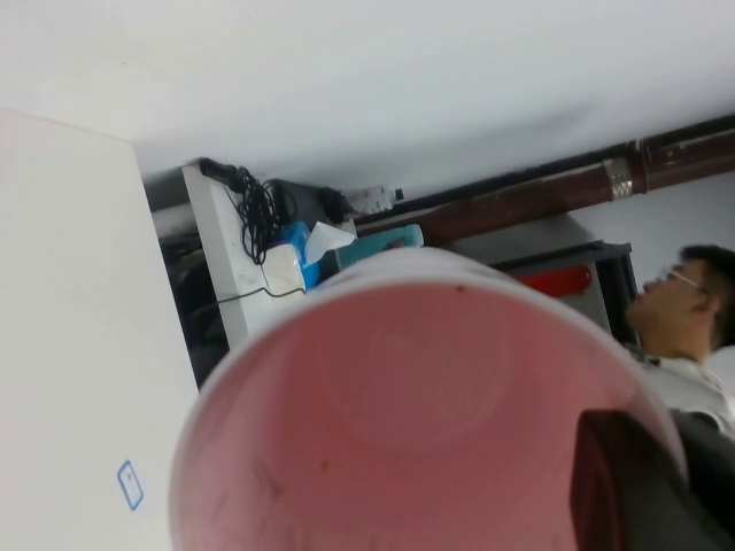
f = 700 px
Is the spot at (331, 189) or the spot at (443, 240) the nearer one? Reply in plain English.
In the depth comparison of the spot at (331, 189) and the spot at (443, 240), the closer one is the spot at (331, 189).
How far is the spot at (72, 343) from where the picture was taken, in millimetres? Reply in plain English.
Measured from the camera, the spot at (72, 343) is 577 mm away.
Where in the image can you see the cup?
(402, 413)
